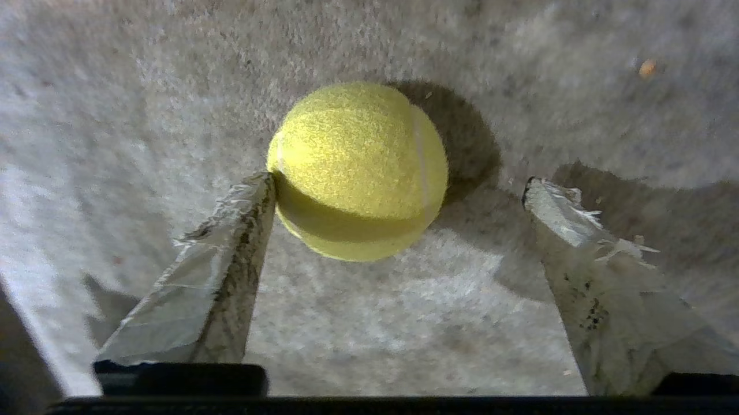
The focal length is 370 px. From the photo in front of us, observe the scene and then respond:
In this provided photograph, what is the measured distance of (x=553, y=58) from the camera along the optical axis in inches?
4.95

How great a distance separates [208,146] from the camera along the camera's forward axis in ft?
0.680

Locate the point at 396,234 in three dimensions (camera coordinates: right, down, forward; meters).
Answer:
(0.009, 0.008, 0.134)

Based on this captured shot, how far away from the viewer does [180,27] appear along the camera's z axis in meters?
0.181

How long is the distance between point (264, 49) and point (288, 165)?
0.081m

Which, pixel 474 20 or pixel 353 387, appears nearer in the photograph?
pixel 474 20

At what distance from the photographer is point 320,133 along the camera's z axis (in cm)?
11.4

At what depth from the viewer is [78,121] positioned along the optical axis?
0.798 ft

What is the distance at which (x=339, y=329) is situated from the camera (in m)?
0.228

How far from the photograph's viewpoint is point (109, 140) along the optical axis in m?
0.238

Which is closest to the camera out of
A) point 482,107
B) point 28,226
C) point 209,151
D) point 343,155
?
point 343,155

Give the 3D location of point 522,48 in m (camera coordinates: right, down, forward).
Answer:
(0.053, -0.057, 0.128)

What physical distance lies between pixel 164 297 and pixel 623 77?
0.146 metres

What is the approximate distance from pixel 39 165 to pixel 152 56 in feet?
0.566

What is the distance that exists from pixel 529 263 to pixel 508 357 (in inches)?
2.22

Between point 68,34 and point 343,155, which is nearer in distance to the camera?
point 343,155

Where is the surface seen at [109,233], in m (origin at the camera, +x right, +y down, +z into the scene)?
(-0.203, 0.016, 0.286)

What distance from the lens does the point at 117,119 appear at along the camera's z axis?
22.8 cm

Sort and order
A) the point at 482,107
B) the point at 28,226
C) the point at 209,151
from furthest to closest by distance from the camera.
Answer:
1. the point at 28,226
2. the point at 209,151
3. the point at 482,107

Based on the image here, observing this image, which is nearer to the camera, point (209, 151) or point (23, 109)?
point (209, 151)

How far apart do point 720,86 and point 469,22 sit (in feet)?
0.260

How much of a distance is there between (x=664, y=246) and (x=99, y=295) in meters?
0.419

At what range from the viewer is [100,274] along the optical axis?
0.322m
